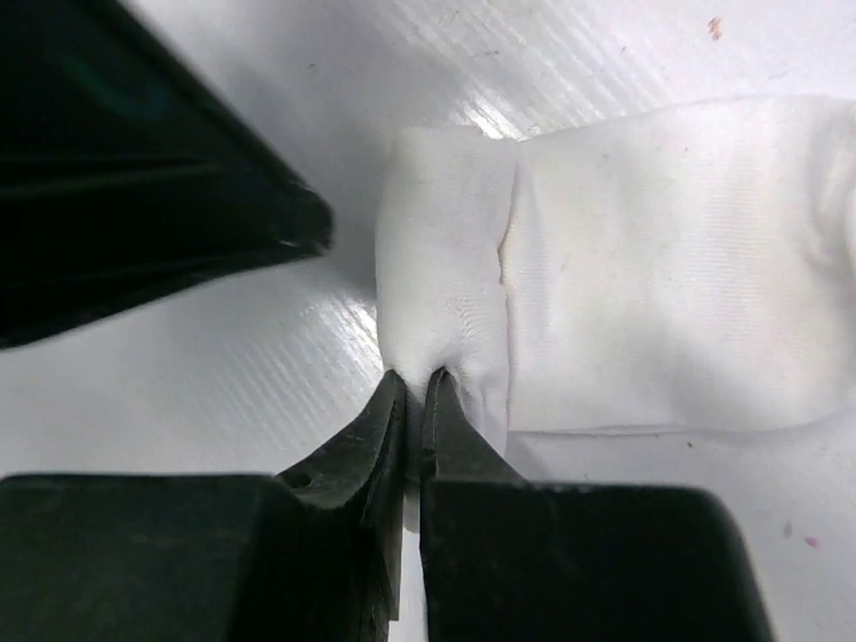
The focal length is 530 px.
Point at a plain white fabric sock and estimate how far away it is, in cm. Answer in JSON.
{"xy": [673, 264], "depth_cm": 14.7}
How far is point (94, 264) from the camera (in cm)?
9.4
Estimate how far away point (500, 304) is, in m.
0.151
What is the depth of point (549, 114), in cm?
15.9
